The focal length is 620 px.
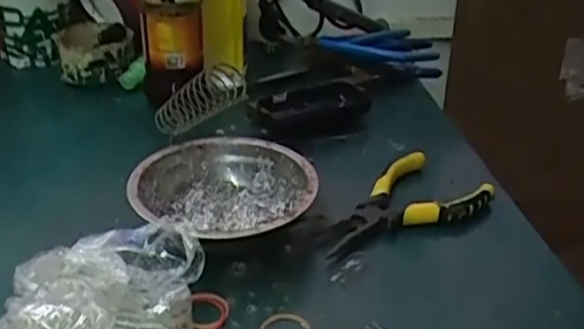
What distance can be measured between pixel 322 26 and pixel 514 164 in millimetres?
308

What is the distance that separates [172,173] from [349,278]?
15.3 centimetres

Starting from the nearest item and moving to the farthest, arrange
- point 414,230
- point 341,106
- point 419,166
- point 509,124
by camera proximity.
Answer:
1. point 414,230
2. point 419,166
3. point 341,106
4. point 509,124

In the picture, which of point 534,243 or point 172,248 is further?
point 534,243

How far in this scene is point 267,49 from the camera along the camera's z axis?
0.70 metres

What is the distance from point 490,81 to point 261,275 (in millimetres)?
306

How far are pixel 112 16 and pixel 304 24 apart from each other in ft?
0.73

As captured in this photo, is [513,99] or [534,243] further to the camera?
[513,99]

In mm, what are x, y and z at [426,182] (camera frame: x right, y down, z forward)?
(107, 14, 497)

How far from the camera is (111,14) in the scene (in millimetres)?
716

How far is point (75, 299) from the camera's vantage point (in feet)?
0.92

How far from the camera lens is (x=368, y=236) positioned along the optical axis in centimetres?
42.7

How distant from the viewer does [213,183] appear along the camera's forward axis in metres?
0.47

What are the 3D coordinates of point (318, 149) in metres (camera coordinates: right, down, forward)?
(0.023, -0.013, 0.532)

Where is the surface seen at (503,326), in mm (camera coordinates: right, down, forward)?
(128, 98, 379)

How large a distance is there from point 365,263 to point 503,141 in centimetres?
38.9

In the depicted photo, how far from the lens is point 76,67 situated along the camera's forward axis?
0.63m

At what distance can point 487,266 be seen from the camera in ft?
1.33

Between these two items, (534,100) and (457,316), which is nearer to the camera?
(457,316)

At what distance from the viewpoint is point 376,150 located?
0.52 meters

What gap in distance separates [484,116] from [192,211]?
388 mm

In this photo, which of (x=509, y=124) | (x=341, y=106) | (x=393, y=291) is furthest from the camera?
(x=509, y=124)

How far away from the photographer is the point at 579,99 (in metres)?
0.66
